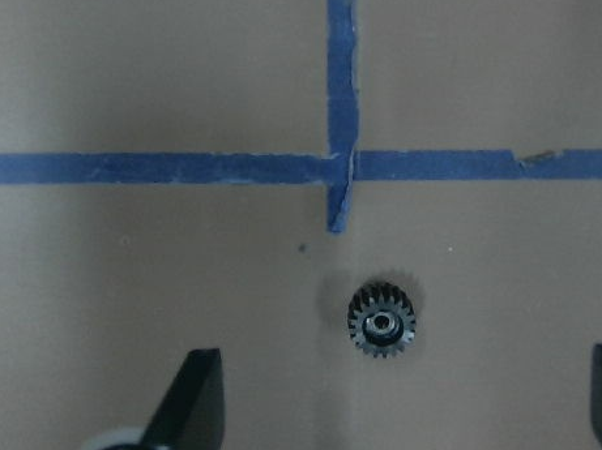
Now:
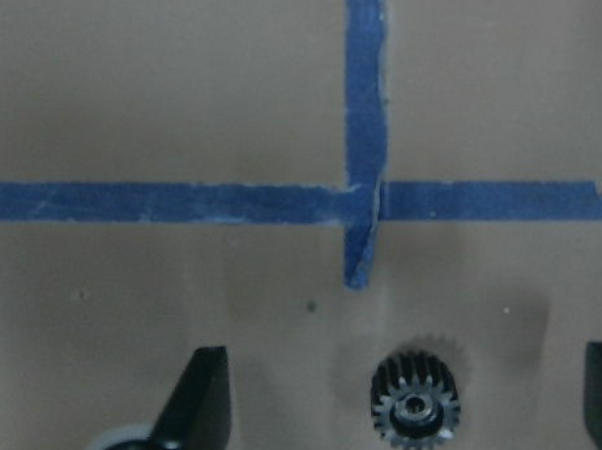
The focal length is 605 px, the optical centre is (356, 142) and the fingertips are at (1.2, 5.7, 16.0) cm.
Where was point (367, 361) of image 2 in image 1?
[345, 291]
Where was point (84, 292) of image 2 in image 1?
[127, 239]
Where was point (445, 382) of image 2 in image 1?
[404, 302]
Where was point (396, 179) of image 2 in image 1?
[365, 149]
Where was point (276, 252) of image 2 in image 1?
[275, 206]
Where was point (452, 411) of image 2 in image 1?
[409, 324]
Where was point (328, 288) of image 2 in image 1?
[315, 234]
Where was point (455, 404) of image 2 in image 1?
[411, 318]
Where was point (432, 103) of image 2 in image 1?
[391, 92]
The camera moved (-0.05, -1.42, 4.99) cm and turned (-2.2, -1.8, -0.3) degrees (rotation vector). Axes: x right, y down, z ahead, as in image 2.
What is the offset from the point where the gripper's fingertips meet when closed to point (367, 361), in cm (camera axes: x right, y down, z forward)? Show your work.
Match in image 1: (345, 291)
Lens distortion: small
With the camera's turn undone = (345, 291) rotated by (2.2, 1.8, 0.3) degrees = (363, 267)
Shift in y = 267 − 361 = -94 px
Pixels from centre = 267 − 142 = 125 px
Depth = (focal length × move down − pixels from centre × move ahead) / shift = (605 × (-1.42) − 125 × 4.99) / (-94) = (-859.1 − 623.75) / (-94) = -1482.85 / (-94) = 15.8 cm
Right of the camera = (x − centre x) × depth / focal length = (367 − 356) × 15.8 / 605 = 0.3 cm
Down from the camera = (y − centre y) × depth / focal length = (361 − 142) × 15.8 / 605 = 5.7 cm
From the fingertips = (right, down, depth) − fingertips = (0.3, 5.7, 15.8) − (1.2, 5.7, 16.0) = (-0.9, 0.0, -0.2) cm
If I closed now, would that point be between the fingertips? yes
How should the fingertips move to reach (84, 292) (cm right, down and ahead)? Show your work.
Match in image 1: (127, 239)
Lens distortion: small
With the camera's turn undone = (127, 239) rotated by (2.2, 1.8, 0.3) degrees = (149, 213)
Shift in y = 213 − 292 = -79 px
Pixels from centre = 213 − 142 = 71 px
Depth = (focal length × move down − pixels from centre × move ahead) / shift = (605 × (-1.42) − 71 × 4.99) / (-79) = (-859.1 − 354.29) / (-79) = -1213.39 / (-79) = 15.4 cm
Right of the camera = (x − centre x) × depth / focal length = (84 − 356) × 15.4 / 605 = -6.9 cm
Down from the camera = (y − centre y) × depth / focal length = (292 − 142) × 15.4 / 605 = 3.8 cm
From the fingertips = (right, down, depth) − fingertips = (-6.9, 3.8, 15.4) − (1.2, 5.7, 16.0) = (-8.1, -1.9, -0.6) cm
If I closed now, would that point be between the fingertips? no
